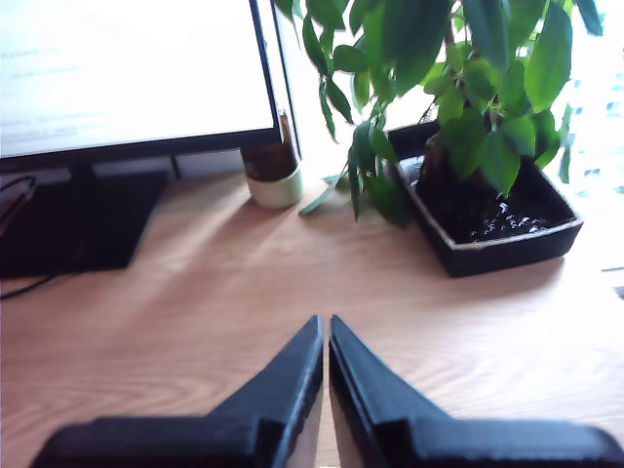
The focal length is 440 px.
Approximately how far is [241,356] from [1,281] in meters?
0.30

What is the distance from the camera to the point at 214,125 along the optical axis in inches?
15.71

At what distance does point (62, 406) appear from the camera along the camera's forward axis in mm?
349

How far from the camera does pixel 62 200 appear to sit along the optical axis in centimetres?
55.8

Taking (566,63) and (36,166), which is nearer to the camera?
(566,63)

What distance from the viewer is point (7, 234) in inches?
20.46

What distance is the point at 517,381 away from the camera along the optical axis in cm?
31.7

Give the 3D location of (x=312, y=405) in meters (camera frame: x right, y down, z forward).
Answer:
(-0.001, 0.039, 0.103)

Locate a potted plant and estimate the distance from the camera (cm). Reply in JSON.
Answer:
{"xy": [458, 146], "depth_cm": 38.5}

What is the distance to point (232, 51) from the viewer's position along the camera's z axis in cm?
35.7

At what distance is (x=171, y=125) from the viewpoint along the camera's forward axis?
1.310 feet

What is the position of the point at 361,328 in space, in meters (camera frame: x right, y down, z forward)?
(0.036, 0.077, 0.369)

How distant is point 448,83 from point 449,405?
0.855 ft

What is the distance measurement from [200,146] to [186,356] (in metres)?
0.19

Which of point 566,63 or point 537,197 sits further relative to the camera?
point 537,197

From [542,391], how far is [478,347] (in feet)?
0.17

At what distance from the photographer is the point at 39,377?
1.222 feet

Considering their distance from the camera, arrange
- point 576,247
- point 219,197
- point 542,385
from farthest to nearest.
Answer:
point 219,197 > point 576,247 > point 542,385
